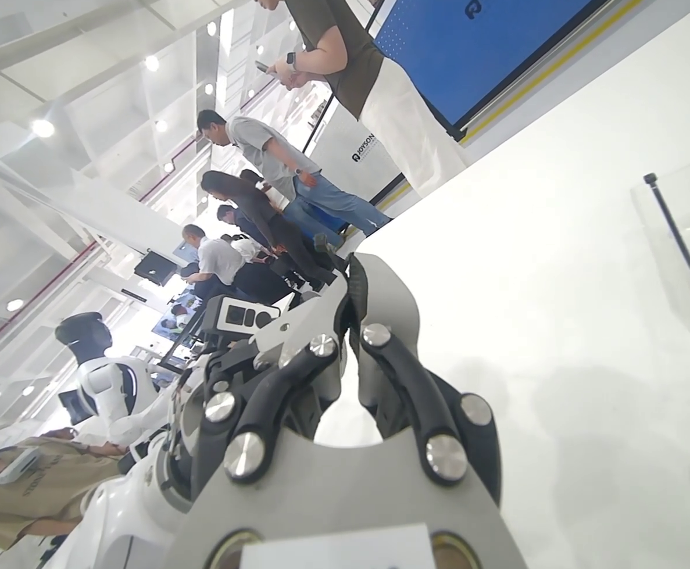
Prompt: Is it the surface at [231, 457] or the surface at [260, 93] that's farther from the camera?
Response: the surface at [260, 93]

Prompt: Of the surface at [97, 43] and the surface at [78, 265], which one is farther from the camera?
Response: the surface at [78, 265]

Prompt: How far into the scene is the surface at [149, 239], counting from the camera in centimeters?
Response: about 343 cm

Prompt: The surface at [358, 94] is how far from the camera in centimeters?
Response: about 102 cm

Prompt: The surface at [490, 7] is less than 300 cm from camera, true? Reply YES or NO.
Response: YES

